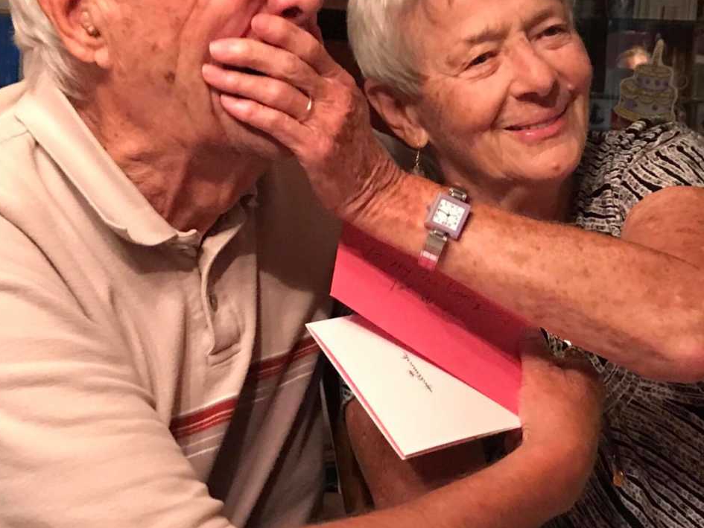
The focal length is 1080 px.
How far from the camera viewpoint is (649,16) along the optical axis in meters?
3.06

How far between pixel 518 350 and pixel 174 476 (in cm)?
42

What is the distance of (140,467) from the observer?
81 cm

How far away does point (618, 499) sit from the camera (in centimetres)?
129

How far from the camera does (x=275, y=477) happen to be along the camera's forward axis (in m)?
1.22

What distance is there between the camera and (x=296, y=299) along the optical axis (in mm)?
1220

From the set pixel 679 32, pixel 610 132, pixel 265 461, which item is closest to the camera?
pixel 265 461

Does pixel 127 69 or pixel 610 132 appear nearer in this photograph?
pixel 127 69

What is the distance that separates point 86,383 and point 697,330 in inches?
22.6

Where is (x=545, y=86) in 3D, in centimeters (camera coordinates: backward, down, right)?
(-124, -20, 22)

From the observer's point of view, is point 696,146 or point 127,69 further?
point 696,146

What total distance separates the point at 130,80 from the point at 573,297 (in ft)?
1.56

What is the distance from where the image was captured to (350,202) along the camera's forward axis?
1033 mm

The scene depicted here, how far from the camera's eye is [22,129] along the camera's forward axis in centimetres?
102

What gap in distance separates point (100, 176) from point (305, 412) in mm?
395

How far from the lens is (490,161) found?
50.6 inches

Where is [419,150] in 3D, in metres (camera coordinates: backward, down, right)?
(-1.41, -0.15, 0.09)

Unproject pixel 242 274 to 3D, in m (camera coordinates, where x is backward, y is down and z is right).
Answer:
(-1.15, 0.01, -0.12)

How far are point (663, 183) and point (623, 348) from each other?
0.89 feet

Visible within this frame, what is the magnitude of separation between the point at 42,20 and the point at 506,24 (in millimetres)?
535

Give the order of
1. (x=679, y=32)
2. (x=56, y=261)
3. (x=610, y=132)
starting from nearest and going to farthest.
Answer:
1. (x=56, y=261)
2. (x=610, y=132)
3. (x=679, y=32)

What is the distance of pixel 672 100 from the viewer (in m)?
2.63

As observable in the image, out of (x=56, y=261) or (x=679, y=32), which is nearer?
(x=56, y=261)
